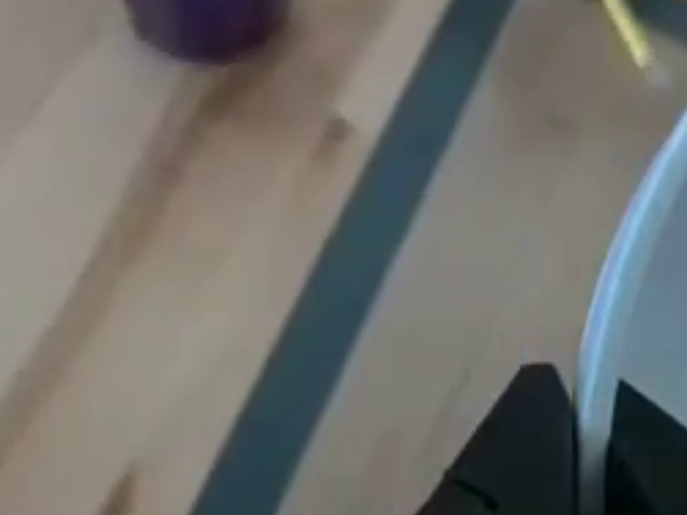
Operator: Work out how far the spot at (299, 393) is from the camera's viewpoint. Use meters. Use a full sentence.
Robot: From the viewpoint of this photo, the spot at (299, 393) is 0.303 m away.
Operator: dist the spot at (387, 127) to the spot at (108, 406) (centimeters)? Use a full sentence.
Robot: The Euclidean distance from the spot at (387, 127) to the spot at (108, 406) measures 13.8 cm.
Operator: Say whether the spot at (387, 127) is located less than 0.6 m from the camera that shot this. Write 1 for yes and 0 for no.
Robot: 1
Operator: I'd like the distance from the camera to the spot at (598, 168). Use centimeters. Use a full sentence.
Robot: The spot at (598, 168) appears at a camera distance of 33.8 cm.
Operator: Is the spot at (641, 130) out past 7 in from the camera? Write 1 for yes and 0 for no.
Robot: 1
